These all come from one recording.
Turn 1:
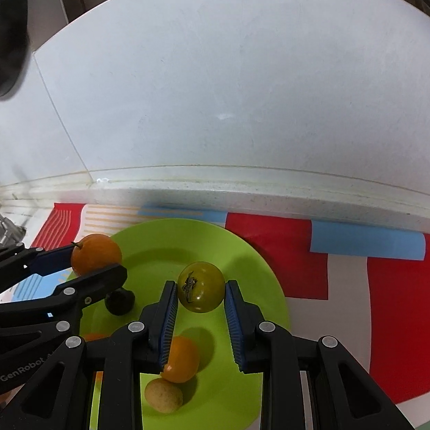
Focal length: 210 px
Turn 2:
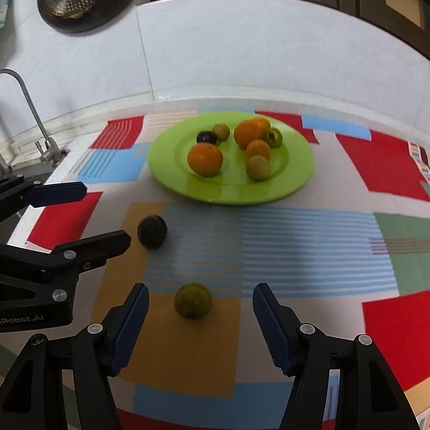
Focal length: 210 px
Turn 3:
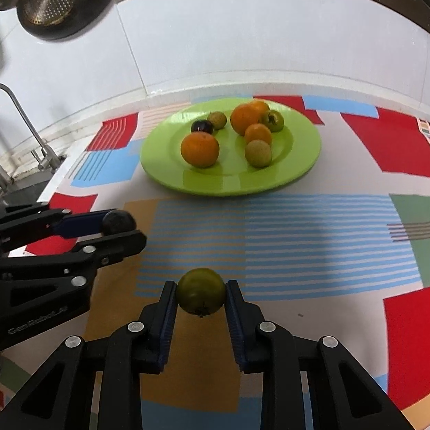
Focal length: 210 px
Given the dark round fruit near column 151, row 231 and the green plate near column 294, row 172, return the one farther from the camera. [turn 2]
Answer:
the green plate
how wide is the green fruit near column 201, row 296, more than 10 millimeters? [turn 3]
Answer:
yes
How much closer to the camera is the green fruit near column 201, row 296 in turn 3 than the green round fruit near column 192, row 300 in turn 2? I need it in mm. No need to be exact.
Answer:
38 millimeters
